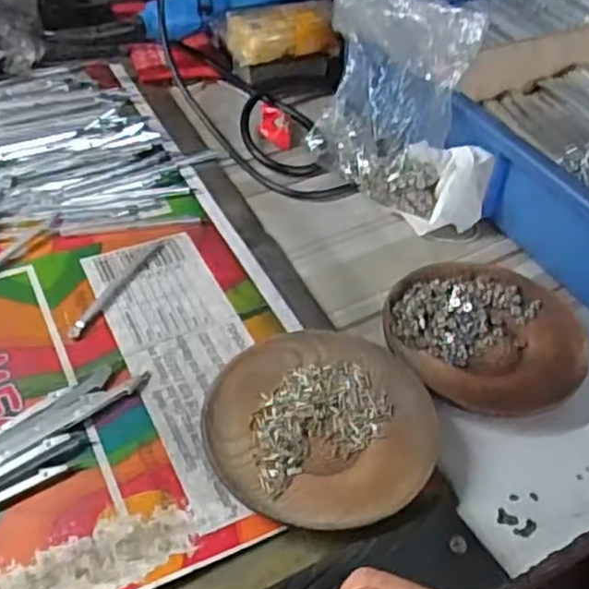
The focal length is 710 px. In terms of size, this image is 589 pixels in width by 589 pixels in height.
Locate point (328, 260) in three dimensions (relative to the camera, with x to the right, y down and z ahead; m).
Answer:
(0.022, -0.022, 0.471)

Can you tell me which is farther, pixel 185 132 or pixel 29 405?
pixel 185 132

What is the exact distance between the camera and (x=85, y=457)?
0.352 m

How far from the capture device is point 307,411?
371 mm

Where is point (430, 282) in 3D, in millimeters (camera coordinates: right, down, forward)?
(84, -7, 443)

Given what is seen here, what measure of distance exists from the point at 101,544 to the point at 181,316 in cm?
14.4

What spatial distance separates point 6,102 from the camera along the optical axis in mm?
539

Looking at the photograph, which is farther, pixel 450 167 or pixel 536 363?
pixel 450 167

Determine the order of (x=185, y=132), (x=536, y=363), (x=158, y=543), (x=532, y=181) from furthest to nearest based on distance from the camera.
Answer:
(x=185, y=132)
(x=532, y=181)
(x=536, y=363)
(x=158, y=543)

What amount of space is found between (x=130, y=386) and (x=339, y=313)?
13.5cm

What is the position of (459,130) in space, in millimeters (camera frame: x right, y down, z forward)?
(115, -114, 495)

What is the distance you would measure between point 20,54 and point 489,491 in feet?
1.685

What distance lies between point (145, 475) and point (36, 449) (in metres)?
0.053

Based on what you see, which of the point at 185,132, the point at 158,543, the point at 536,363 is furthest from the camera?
the point at 185,132

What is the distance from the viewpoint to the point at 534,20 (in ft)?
2.003

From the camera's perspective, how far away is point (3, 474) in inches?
13.20

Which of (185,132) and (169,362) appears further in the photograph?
(185,132)

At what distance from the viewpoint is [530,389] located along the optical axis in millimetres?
399

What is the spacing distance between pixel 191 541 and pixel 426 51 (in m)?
0.335

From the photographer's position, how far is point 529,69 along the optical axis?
23.13 inches

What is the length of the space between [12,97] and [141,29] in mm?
122

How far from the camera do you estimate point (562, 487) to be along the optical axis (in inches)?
14.37

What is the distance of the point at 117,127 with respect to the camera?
0.523 metres
